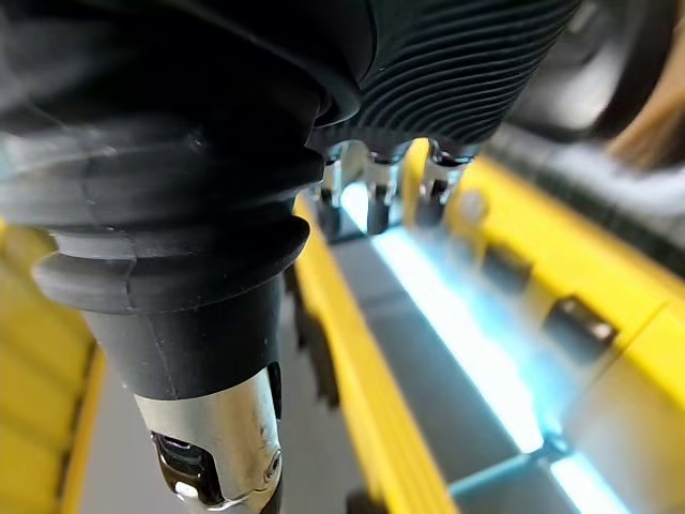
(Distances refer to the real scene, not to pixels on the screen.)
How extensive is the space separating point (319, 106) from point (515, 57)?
0.179 feet

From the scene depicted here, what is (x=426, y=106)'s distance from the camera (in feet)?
0.30

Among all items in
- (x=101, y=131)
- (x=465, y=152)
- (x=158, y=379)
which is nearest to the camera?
(x=101, y=131)

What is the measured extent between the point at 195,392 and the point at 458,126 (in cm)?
10.8

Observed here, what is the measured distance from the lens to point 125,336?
0.07 m

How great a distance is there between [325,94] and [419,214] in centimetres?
11.3

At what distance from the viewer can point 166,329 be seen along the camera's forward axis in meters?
0.07

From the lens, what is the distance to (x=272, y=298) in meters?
0.08

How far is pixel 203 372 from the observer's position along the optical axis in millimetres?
76

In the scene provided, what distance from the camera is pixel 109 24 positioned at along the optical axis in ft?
0.12

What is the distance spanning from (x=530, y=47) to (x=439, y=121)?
28 mm

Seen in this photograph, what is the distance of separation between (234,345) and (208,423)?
0.02m

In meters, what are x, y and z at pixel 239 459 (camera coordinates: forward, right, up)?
(0.087, -0.026, -0.051)

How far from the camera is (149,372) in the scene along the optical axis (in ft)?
0.23

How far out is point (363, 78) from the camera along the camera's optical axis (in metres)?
0.07

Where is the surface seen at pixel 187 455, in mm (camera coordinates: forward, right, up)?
(81, -37, -46)

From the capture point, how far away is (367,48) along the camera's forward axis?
0.213ft

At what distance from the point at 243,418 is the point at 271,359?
0.02m

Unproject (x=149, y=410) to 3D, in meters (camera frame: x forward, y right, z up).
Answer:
(0.078, -0.045, -0.034)

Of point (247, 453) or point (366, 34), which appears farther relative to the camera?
point (247, 453)

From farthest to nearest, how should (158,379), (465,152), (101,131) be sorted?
1. (465,152)
2. (158,379)
3. (101,131)

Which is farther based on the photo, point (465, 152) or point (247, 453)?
point (465, 152)

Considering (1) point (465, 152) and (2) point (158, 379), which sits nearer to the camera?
(2) point (158, 379)
